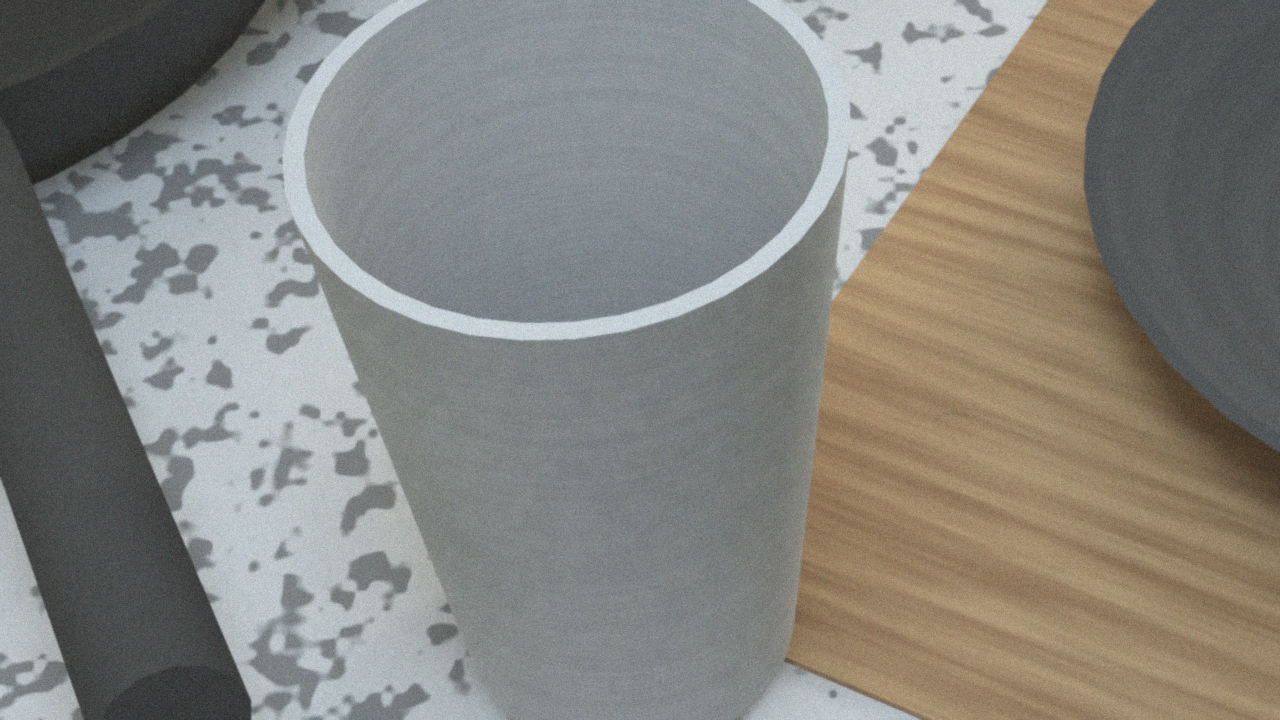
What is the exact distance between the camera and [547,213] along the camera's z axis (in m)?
0.428

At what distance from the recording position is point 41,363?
42.4 centimetres

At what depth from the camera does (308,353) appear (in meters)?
0.505

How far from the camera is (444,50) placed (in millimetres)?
401

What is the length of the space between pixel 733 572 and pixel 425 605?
7.8 cm

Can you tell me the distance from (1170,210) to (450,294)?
141 millimetres

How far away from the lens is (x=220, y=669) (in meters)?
0.368

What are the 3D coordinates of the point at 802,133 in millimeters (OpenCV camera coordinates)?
(23, -33, 390)

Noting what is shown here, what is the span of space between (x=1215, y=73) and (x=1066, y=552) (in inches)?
4.27

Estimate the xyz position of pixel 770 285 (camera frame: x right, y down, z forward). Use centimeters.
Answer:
(1.7, -1.0, 35.6)

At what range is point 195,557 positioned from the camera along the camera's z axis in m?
0.474

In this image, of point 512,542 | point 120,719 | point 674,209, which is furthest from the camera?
point 674,209

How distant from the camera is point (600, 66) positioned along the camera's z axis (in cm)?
41.0

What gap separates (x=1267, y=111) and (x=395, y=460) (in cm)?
20.2

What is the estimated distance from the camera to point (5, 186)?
1.545ft

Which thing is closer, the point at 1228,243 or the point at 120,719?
the point at 120,719

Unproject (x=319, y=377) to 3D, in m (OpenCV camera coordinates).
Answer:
(-0.059, 0.003, 0.501)

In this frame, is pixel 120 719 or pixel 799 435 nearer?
pixel 120 719

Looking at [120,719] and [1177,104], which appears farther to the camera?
[1177,104]

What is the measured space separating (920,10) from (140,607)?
247 mm

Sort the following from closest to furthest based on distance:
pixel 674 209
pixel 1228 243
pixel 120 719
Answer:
pixel 120 719
pixel 674 209
pixel 1228 243

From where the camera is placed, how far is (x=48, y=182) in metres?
0.542
